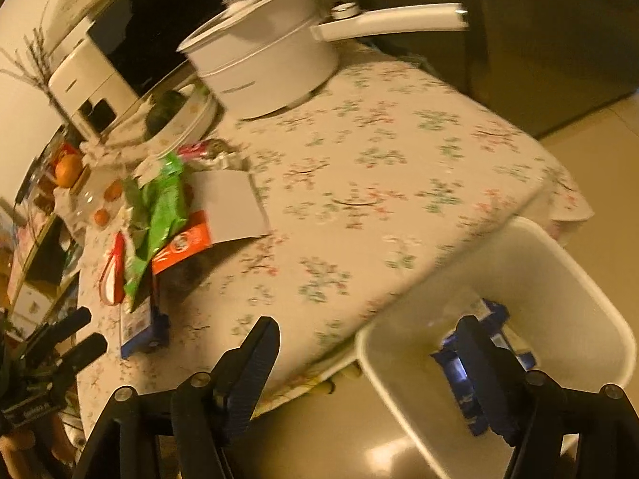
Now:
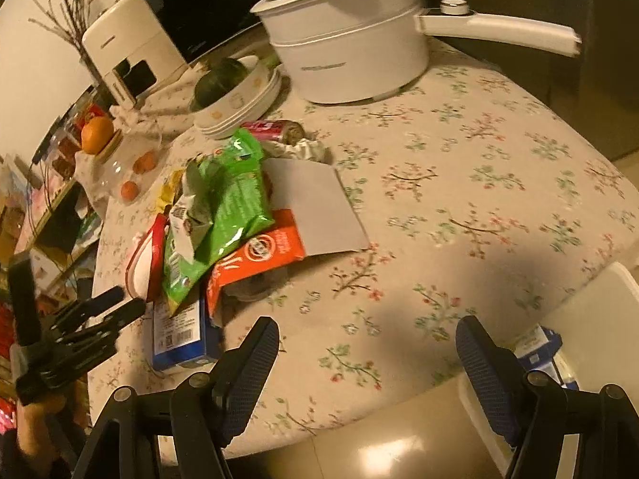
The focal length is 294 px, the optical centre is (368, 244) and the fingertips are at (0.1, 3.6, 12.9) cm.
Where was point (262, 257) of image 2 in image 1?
[182, 249]
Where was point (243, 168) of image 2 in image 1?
[169, 182]
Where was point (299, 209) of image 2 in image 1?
[211, 209]
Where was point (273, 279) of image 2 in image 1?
[201, 270]
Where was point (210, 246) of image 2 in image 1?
[147, 246]
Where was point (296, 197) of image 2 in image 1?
[211, 200]
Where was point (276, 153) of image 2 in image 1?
[200, 167]
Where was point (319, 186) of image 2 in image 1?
[233, 189]
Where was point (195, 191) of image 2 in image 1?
[133, 204]
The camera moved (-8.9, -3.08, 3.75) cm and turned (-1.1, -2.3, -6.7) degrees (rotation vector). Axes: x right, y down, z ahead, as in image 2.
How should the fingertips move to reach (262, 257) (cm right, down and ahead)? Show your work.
In image 1: (182, 249)
Lens distortion: too large to triangulate
Depth ≈ 21.4 cm
Right of the camera ≈ -8.1 cm
Down from the camera ≈ 1.0 cm
Offset = (right, down, depth) - fingertips = (-8.1, 1.0, 21.4) - (0.1, 3.6, 12.9) = (-8.2, -2.6, 8.5) cm
Between the fingers? no
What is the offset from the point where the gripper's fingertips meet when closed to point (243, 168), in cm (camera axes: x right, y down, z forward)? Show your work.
In image 1: (169, 182)
Lens distortion: too large to triangulate
Depth ≈ 22.9 cm
Right of the camera ≈ -10.6 cm
Down from the camera ≈ -6.5 cm
Offset = (right, down, depth) - fingertips = (-10.6, -6.5, 22.9) - (0.1, 3.6, 12.9) = (-10.7, -10.1, 10.0) cm
Between the fingers? no
